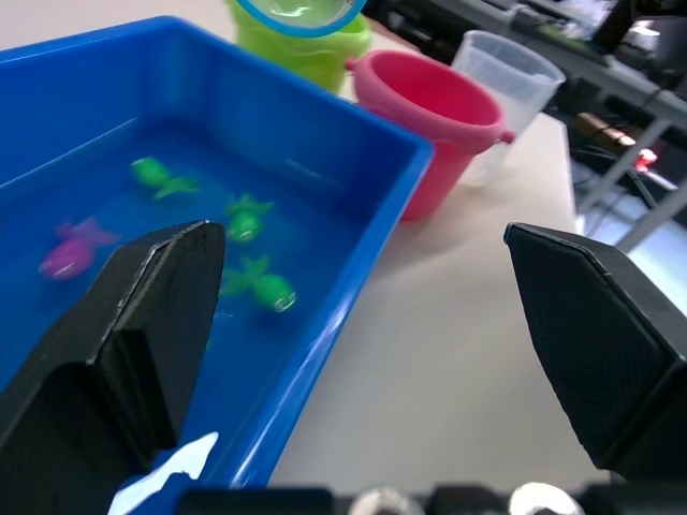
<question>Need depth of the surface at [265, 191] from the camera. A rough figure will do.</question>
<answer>11 in.</answer>
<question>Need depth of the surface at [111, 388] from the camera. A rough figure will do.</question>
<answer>2 in.</answer>
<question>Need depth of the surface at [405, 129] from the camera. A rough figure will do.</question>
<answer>10 in.</answer>
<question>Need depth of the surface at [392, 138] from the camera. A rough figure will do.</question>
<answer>10 in.</answer>
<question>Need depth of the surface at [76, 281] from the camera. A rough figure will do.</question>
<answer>7 in.</answer>
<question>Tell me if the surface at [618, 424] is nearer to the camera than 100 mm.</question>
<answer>Yes.</answer>
